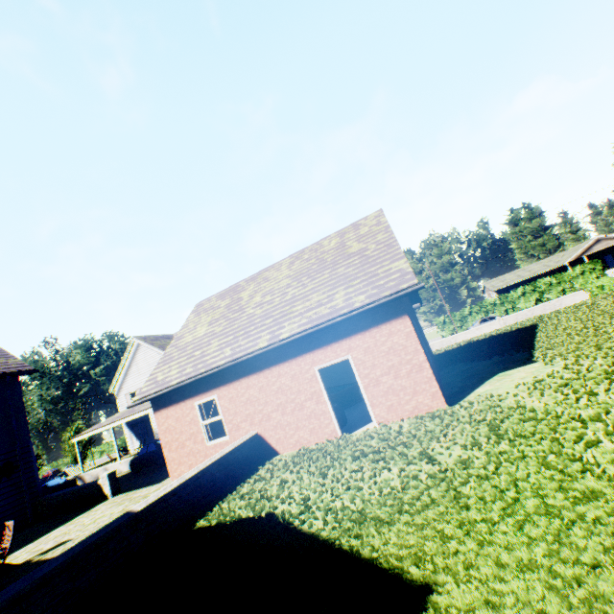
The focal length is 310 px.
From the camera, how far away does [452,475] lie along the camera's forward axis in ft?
15.0

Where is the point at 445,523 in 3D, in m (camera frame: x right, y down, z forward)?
(1.64, 2.55, 3.62)

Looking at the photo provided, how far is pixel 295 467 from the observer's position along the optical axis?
7871mm

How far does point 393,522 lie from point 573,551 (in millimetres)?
1913

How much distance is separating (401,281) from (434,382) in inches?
115

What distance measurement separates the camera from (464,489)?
4.14 meters

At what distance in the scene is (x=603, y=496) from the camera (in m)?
3.13

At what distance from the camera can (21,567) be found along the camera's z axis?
790cm

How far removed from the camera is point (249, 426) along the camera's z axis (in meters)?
10.4

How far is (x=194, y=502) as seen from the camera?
722 centimetres

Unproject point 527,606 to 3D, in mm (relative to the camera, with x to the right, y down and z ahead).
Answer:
(1702, 2317, 2373)

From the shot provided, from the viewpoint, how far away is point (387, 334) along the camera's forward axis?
29.2 feet

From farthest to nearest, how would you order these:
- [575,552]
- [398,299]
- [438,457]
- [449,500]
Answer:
[398,299] > [438,457] > [449,500] > [575,552]

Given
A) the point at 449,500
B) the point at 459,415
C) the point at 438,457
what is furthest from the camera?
the point at 459,415

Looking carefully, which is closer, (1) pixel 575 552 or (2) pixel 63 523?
(1) pixel 575 552

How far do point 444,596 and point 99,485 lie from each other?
15031mm

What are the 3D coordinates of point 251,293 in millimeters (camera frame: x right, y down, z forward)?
(-2605, -657, 14500)

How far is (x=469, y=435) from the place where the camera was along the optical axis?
19.5ft

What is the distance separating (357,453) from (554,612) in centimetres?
497

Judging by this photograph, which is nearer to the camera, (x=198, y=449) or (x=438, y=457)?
(x=438, y=457)

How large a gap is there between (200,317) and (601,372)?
1491cm

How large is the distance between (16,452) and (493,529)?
19585 millimetres

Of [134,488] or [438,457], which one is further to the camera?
[134,488]
